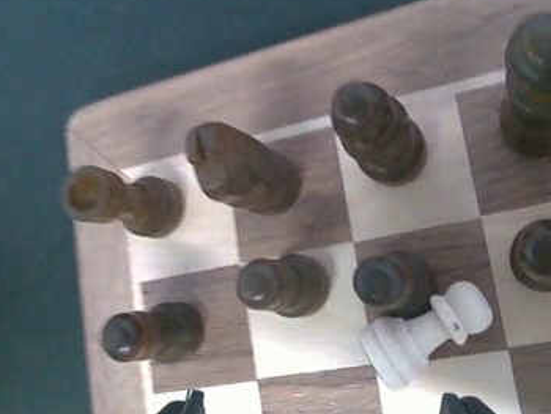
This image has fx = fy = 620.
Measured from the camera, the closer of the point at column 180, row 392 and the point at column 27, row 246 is the point at column 180, row 392.
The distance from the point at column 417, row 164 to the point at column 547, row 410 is 6.0cm.
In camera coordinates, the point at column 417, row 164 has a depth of 14.1cm.
